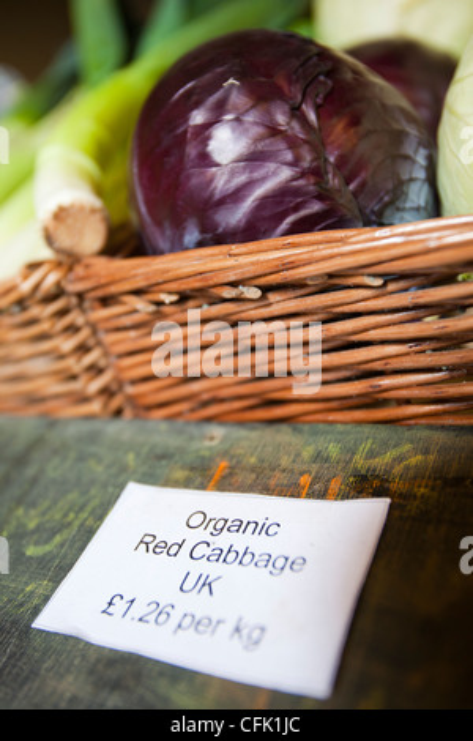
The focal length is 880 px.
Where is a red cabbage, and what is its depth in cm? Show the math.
Position in the image: (273, 147)
Endpoints: (134, 150), (428, 141)
Span in the image = √((428 - 134)² + (150 - 141)²) = 294 px
Real span ≈ 13.9 cm
Depth = focal length · real span / span in the image = 880 · 13.9 / 294 = 41.6 cm
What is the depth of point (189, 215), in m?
0.420
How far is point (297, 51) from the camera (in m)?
0.428
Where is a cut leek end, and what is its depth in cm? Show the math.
Position in the image: (78, 229)
Endpoints: (43, 230), (109, 227)
Span in the image = √((109 - 43)² + (230 - 227)²) = 66 px
Real span ≈ 3.4 cm
Depth = focal length · real span / span in the image = 880 · 3.4 / 66 = 45.3 cm
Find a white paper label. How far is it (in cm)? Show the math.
Position in the image: (223, 584)
Endpoints: (52, 596), (364, 577)
Span in the image = √((364 - 52)² + (596 - 577)²) = 313 px
Real span ≈ 12.7 cm
Depth = focal length · real span / span in the image = 880 · 12.7 / 313 = 35.7 cm
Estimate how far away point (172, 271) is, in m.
0.406
